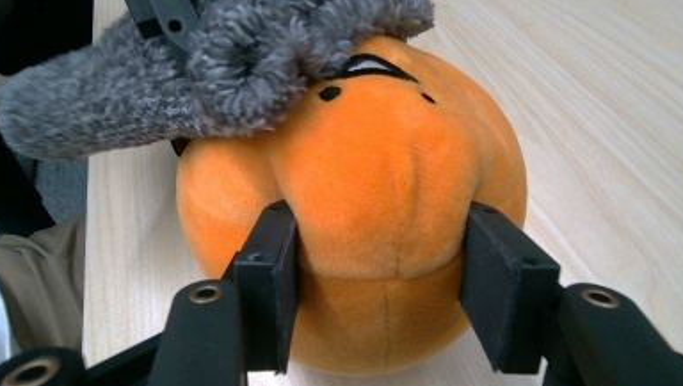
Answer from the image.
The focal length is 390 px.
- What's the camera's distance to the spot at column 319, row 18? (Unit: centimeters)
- 10.5 centimeters
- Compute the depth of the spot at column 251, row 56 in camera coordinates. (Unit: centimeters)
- 9.5 centimeters
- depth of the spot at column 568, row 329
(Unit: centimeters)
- 5.9 centimeters
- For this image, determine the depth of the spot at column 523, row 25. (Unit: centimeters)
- 30.1 centimeters
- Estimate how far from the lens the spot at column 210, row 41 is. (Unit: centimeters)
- 9.2 centimeters
